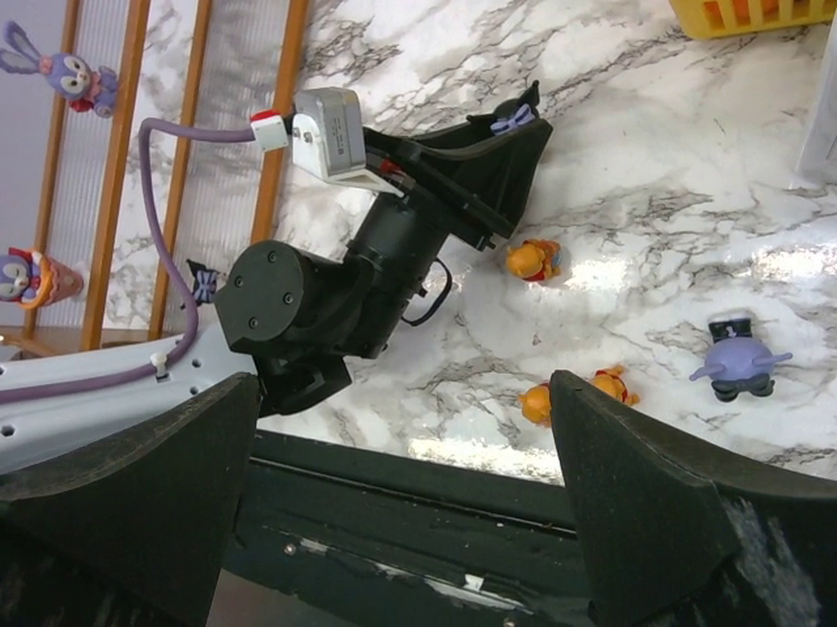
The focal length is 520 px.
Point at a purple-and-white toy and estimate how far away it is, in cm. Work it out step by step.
Location: (739, 365)
Edges: (718, 399), (752, 337)
Apparent span = √((752 − 718)² + (399 − 337)²) = 71 px
Actual span ≈ 4.2 cm
Distance from the camera = focal length × actual span / apparent span = 520 × 4.2 / 71 = 30.8 cm
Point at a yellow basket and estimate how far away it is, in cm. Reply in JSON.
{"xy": [696, 22], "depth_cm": 31.5}
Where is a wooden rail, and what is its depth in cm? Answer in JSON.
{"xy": [199, 52], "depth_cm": 62.0}
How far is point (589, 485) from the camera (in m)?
0.112
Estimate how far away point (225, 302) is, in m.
0.302
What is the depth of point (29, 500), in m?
0.064
